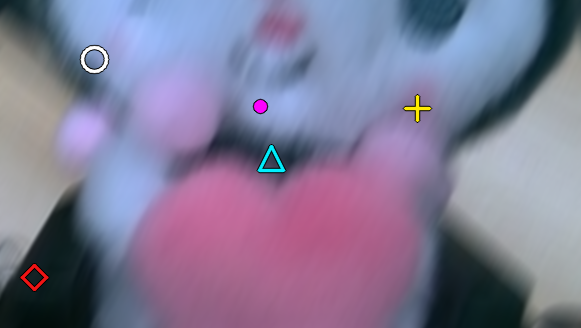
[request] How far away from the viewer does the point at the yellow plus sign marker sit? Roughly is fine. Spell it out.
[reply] Eight centimetres.
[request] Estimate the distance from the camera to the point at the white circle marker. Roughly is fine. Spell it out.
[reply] Seven centimetres.
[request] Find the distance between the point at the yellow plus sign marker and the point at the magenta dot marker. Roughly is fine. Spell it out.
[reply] Two centimetres.
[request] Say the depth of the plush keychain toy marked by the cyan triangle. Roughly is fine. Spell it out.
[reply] Eight centimetres.
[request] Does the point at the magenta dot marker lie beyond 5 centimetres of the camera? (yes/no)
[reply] Yes.
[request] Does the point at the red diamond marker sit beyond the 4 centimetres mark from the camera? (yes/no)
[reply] Yes.
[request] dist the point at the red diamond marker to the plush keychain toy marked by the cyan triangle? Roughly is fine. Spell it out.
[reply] Three centimetres.
